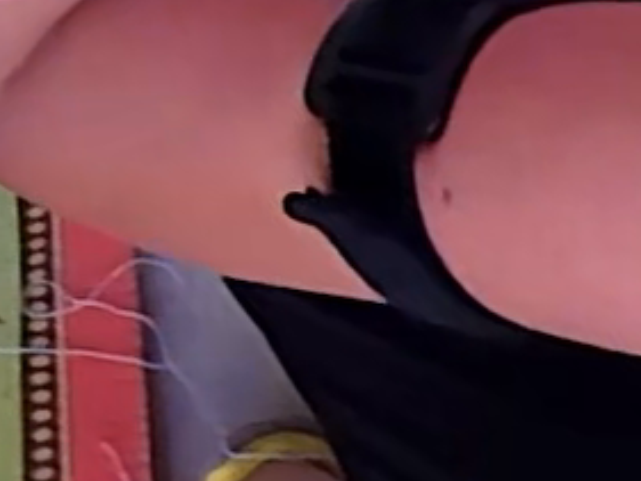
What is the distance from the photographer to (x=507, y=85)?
0.789 ft

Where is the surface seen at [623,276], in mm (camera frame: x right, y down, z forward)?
(47, 6, 221)

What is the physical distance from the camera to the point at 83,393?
692 millimetres

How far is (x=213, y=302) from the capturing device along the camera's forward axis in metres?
0.726

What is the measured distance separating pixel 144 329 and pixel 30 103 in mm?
395

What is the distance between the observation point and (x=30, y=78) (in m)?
0.322

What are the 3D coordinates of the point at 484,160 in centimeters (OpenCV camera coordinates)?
(2.8, -1.3, 24.0)

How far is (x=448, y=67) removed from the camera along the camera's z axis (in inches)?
9.85

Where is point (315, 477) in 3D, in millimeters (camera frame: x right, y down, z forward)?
(-2, 100, 604)

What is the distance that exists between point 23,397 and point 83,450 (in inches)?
1.62

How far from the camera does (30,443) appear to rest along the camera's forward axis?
2.213ft

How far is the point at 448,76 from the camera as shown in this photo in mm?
249

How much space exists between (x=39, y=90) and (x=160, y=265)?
41.4 cm

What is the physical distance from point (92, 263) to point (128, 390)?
0.076 m

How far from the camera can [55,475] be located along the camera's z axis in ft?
2.187

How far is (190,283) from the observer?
2.395 feet

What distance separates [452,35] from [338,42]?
0.082ft
